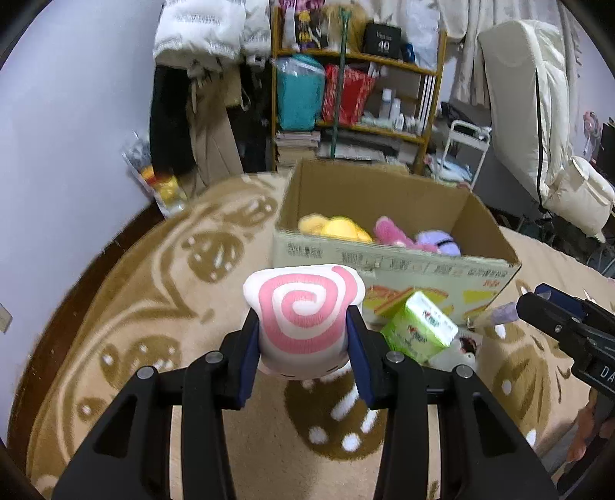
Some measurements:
The point at (278,124) farther than the point at (259,317) by? 808 millimetres
What's the straight distance from the point at (399,258) over to the point at (259,317)? 110 millimetres
Tell me the distance from the viewpoint to the point at (399,258). 164 millimetres
